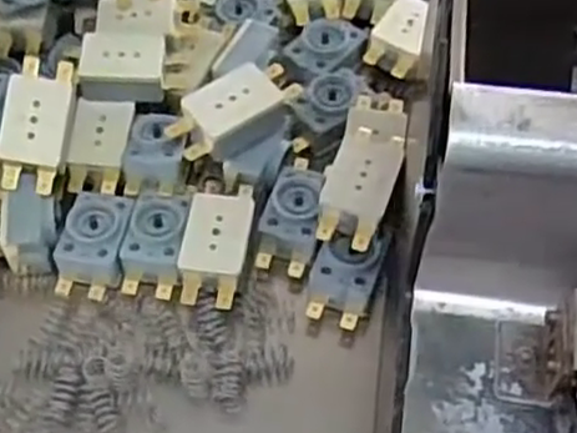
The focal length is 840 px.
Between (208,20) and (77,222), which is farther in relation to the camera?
(208,20)

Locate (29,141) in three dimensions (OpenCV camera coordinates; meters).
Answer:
(-0.110, -0.032, 0.356)

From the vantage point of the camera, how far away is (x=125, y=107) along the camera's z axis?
0.390 meters

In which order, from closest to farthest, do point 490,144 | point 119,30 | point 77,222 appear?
point 490,144 < point 77,222 < point 119,30

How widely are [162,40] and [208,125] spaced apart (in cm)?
6.1

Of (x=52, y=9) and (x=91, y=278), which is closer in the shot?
(x=91, y=278)

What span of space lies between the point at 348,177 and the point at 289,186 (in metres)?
0.036

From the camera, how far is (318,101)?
0.397 meters

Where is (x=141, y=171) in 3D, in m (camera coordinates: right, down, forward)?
(-0.065, -0.020, 0.374)

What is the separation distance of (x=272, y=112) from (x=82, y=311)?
0.380ft

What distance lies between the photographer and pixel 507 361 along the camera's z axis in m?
0.250

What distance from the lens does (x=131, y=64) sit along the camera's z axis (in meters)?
0.386

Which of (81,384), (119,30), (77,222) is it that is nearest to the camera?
(81,384)

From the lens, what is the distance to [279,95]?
0.362 meters

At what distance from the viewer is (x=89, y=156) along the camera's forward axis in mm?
376

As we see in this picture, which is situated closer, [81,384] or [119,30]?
[81,384]

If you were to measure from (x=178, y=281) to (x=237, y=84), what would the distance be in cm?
8.8

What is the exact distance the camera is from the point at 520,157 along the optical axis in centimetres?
21.6

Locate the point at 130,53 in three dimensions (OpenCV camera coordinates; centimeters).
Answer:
(-7.2, -7.4, 38.7)

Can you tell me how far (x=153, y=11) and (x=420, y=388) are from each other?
235mm

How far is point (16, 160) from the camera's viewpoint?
35.6 centimetres

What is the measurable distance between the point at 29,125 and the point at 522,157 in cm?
22.1

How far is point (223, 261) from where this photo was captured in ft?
1.135
